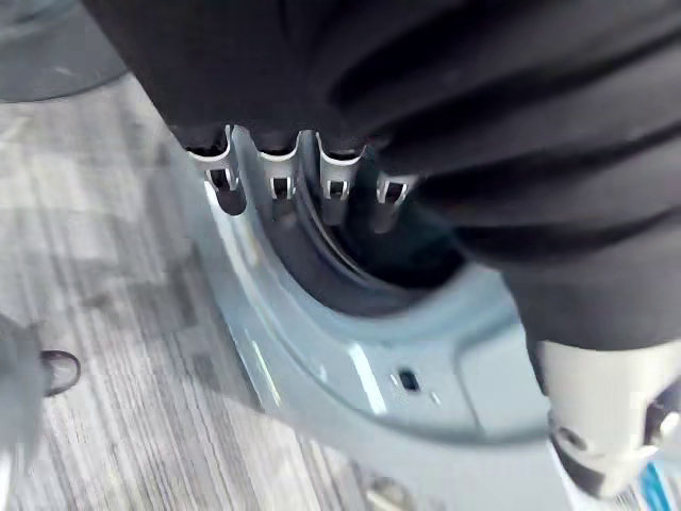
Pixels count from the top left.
Need to know if the surface at [154, 169] is further from the camera than the surface at [653, 356]. Write 1 for yes and 0 for no.
1
Work out how far the surface at [169, 274] is from the camera's viewpoint. (Unit: cm) No need to be exact.
57 cm
How far does the surface at [89, 262] lie from the point of view of this shot in cm? No need to be exact.
52 cm
Check whether the surface at [545, 266] lies at a greater depth than the surface at [569, 493]. Write 1 for yes and 0 for no.
0
distance camera the surface at [494, 215]
(Unit: cm) No need to be exact.
6 cm
